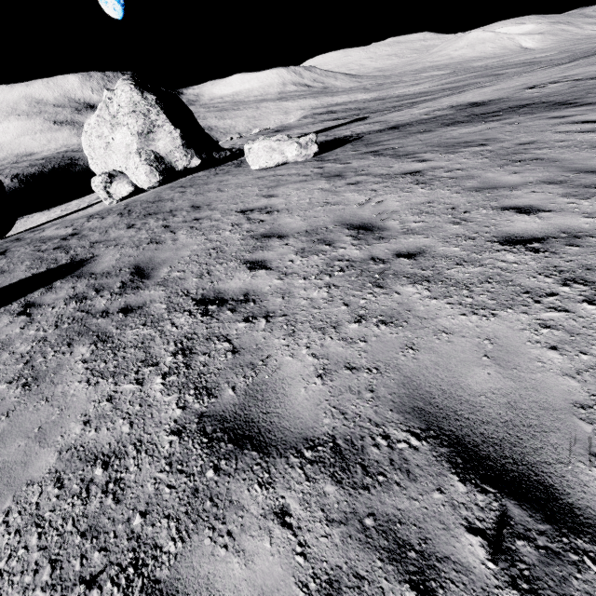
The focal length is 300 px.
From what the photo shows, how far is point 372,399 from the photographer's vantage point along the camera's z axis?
92.9 inches

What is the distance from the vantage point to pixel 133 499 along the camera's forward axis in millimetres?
2104

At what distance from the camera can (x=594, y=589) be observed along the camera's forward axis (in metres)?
1.34

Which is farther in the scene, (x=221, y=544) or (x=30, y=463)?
(x=30, y=463)

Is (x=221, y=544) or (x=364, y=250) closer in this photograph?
(x=221, y=544)

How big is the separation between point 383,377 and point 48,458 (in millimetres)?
2927

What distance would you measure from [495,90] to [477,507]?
22.0 metres

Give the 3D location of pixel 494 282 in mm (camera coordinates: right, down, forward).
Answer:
(2111, -165, 3209)

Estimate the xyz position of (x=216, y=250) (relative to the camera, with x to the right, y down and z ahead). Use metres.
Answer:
(-1.57, -0.93, 5.76)

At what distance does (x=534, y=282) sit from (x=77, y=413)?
4.77 m

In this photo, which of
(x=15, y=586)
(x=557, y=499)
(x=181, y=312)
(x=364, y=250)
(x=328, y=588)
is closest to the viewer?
(x=328, y=588)

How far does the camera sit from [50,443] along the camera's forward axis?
2.67 m

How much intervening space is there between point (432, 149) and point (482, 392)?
8594 millimetres

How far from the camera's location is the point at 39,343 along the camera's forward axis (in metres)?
4.16

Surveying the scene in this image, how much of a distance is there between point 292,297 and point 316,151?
10.6 metres

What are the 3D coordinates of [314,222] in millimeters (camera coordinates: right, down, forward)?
(322, -1500, 5891)

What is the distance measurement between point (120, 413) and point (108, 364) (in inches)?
35.9

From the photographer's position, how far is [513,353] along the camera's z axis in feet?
8.00

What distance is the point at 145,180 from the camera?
1656cm

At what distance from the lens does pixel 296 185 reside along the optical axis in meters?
8.60

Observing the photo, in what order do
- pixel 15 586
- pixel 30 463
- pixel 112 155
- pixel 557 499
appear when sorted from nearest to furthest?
pixel 557 499 → pixel 15 586 → pixel 30 463 → pixel 112 155

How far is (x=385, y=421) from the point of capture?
219 centimetres
